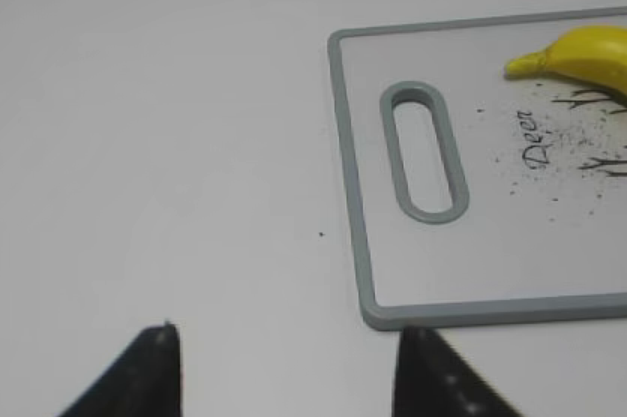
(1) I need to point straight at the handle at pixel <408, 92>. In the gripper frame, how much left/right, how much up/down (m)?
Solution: right: 0.08 metres, then down: 0.03 metres
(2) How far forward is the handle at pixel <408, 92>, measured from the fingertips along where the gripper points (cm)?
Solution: 35 centimetres
